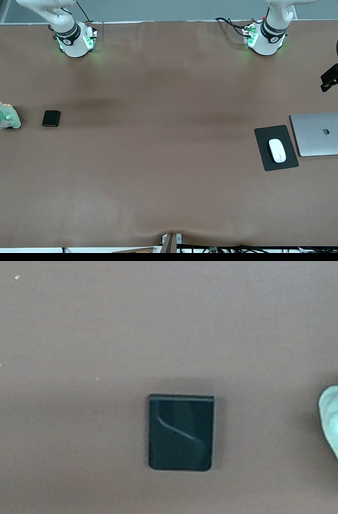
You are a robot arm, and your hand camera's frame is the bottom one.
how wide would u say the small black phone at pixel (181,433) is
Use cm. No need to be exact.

around 7 cm

